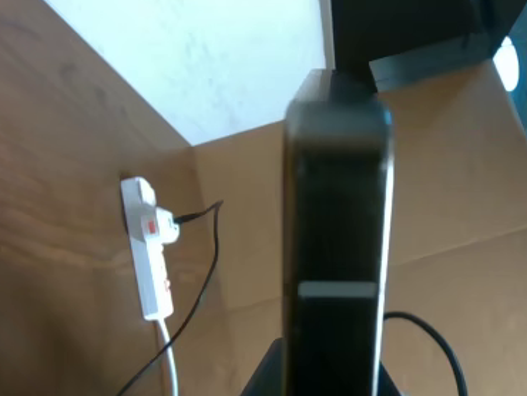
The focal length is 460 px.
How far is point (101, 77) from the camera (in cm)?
70.3
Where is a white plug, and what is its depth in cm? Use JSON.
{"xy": [154, 231], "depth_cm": 64.4}
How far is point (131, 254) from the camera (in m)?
0.651
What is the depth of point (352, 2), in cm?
81.8
